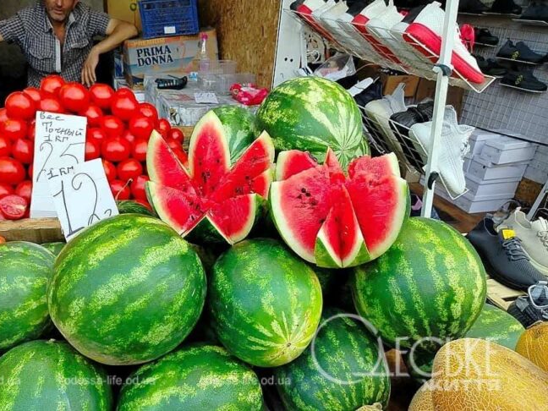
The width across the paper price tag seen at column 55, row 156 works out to 0.12 m.
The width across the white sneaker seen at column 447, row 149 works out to 0.12 m.
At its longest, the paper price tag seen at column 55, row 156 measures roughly 0.27 m.
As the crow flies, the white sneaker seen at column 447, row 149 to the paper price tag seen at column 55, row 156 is 0.99 m.
